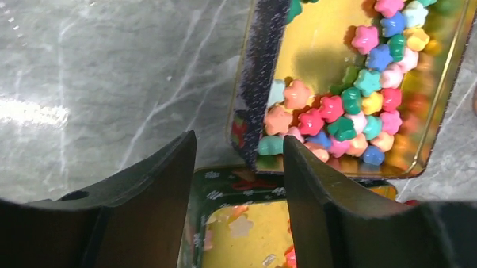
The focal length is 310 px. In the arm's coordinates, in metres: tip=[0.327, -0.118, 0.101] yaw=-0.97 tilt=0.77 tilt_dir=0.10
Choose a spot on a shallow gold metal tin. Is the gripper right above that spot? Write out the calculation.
Shallow gold metal tin: at (316, 55)
Spot straight below the gripper: (192, 102)
Gap right in the image ≈ 0.102 m
Gap up in the image ≈ 0.033 m
Image right, in the arm's axes = (cos(yaw), sin(yaw)) = (cos(-0.97), sin(-0.97)) = (0.565, -0.825)
Image up, in the arm's axes = (-sin(yaw), cos(yaw)) = (0.825, 0.565)
Move = gap right × image right + gap up × image up = 0.102 × (0.565, -0.825) + 0.033 × (0.825, 0.565) = (0.085, -0.066) m
Goal = tip + move = (0.327, -0.118) + (0.085, -0.066) = (0.412, -0.184) m
Length of the move = √(0.085² + (-0.066)²) = 0.108 m
Lined up (within 0.02 m)? 0.108 ≥ 0.02, so no
